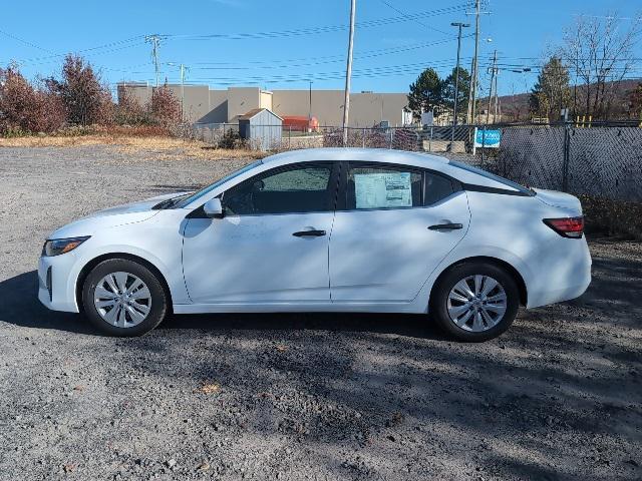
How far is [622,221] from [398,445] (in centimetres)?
709

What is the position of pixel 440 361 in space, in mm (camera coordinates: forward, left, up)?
(4730, -916, -924)

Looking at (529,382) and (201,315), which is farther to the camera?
(201,315)

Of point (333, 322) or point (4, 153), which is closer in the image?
point (333, 322)

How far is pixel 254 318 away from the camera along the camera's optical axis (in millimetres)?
5711

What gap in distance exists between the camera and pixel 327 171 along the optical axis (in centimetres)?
519

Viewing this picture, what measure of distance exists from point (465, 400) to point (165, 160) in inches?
959

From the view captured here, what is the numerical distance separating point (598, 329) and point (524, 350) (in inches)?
37.8

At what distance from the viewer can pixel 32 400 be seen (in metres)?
4.06

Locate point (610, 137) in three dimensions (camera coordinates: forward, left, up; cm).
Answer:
(997, -466, 166)

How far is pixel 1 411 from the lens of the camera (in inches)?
154

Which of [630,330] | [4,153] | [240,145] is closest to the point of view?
[630,330]

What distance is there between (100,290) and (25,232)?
5509mm

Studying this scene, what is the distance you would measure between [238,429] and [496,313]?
241cm

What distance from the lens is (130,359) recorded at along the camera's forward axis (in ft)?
15.6

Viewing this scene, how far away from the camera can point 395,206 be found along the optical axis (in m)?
5.09

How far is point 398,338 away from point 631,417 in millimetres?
1869

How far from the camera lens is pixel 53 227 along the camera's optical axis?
33.3 ft

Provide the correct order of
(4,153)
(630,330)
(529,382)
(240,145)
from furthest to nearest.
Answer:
(240,145) → (4,153) → (630,330) → (529,382)

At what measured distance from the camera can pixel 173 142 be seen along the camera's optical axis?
131 feet

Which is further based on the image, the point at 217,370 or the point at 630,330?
the point at 630,330

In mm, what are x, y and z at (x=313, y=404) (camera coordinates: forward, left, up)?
(4008, 49, -1062)

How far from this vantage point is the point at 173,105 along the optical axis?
5544 cm
